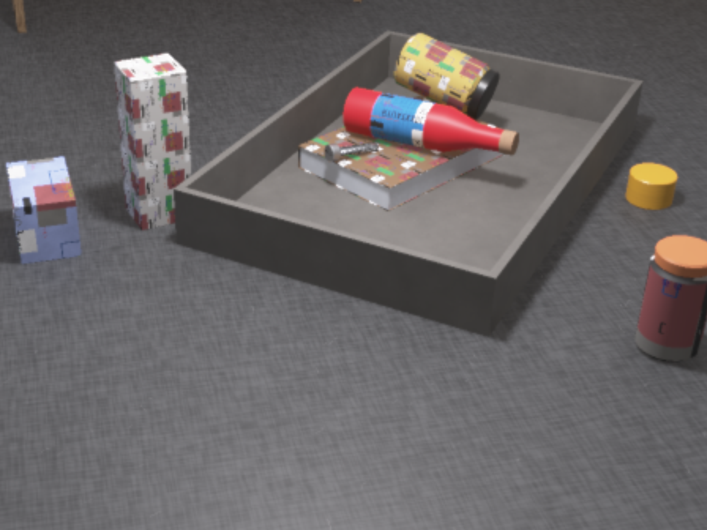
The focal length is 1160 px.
- which one closer to camera, the jar @ (445, 76) or the box @ (152, 136)?
(A) the jar
(B) the box
- B
- Who's farther from the camera here, the surface at (458, 84) or the surface at (680, 240)?
(A) the surface at (458, 84)
(B) the surface at (680, 240)
- A
- Say the depth of the surface at (466, 51).
(A) 2.6 feet
(B) 1.2 feet
(C) 12.7 feet
(D) 5.8 feet
- D
- How distant is the jar @ (445, 76) from the surface at (673, 330)?
(A) 1.0 feet
(B) 0.6 feet
(C) 0.3 feet
(D) 1.8 feet
- D
